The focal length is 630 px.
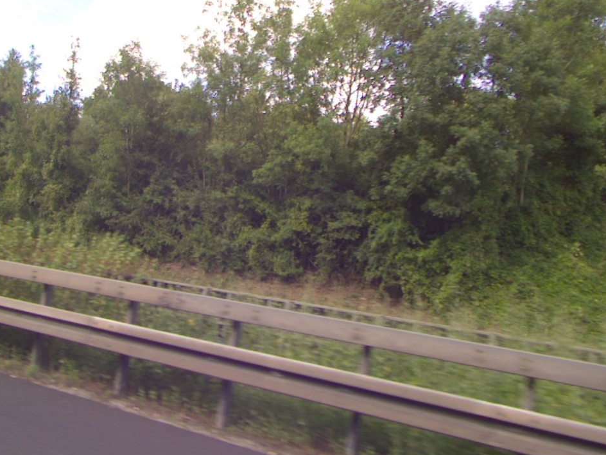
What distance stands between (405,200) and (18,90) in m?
24.8

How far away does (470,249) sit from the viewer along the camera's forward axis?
2502 centimetres

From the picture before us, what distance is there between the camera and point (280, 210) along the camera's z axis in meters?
30.6

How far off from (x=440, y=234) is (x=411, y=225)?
1630 millimetres

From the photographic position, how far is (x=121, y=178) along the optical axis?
107 feet

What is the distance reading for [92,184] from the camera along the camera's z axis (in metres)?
31.8

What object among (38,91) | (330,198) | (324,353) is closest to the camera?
(324,353)

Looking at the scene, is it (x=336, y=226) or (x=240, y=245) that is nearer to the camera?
(x=336, y=226)

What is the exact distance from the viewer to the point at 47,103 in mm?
35974

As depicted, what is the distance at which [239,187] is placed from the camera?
29065mm

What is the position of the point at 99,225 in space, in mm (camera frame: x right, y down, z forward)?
(-10810, -135, 32494)

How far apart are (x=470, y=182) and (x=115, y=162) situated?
676 inches

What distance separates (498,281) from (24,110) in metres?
29.8

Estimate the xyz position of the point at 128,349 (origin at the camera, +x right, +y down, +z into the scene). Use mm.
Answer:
(-1783, 1200, 6272)

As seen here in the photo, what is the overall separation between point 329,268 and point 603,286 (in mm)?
10352

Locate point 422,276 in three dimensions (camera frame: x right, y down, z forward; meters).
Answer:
(4.54, 1.83, 25.63)

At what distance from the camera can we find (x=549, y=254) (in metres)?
27.1

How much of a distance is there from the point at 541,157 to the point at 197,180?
15069 mm

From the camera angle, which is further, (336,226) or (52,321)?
(336,226)

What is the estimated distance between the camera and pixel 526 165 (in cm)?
2779

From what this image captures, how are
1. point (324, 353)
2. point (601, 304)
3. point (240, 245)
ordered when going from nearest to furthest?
1. point (324, 353)
2. point (601, 304)
3. point (240, 245)

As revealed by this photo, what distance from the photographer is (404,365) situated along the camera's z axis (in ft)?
24.6

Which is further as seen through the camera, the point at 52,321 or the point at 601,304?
the point at 601,304
